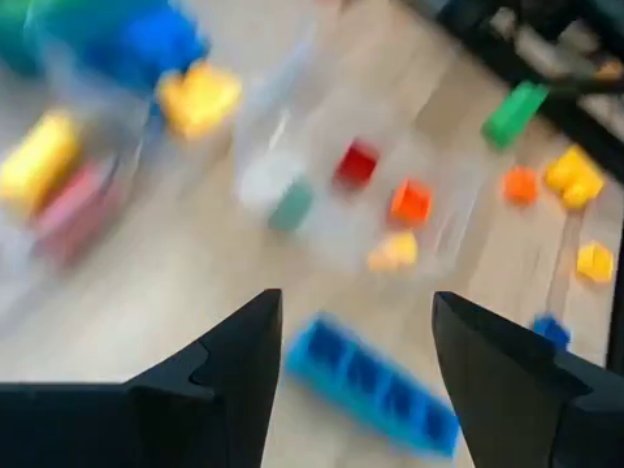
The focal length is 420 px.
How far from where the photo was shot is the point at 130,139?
326mm

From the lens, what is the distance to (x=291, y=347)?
28.1cm

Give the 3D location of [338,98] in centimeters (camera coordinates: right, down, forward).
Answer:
(2.9, -15.0, 46.6)

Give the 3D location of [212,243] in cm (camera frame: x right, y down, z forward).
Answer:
(-8.1, 0.8, 34.2)

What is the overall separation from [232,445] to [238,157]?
1.117 ft

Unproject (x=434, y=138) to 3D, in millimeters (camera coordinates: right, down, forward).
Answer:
(146, -114, 503)

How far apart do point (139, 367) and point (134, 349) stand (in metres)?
0.013

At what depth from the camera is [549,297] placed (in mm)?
467

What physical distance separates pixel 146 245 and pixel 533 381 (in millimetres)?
303

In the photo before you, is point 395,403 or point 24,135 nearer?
point 395,403

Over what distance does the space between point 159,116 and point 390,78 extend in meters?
0.299

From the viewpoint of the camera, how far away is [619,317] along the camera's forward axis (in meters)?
0.497

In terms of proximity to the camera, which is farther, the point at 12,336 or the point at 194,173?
the point at 194,173

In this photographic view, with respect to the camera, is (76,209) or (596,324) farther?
(596,324)

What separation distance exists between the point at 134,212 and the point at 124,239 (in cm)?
2.4

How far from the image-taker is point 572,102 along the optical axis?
2.055ft

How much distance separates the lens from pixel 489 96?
584mm

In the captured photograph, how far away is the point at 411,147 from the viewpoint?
1.575 ft

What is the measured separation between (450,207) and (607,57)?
60.1 centimetres

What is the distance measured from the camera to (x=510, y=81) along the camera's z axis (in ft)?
1.984

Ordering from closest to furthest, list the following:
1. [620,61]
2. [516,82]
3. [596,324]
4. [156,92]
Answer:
[156,92]
[596,324]
[516,82]
[620,61]

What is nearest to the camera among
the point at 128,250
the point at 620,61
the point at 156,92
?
the point at 128,250

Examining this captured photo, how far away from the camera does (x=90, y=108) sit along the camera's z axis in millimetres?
290
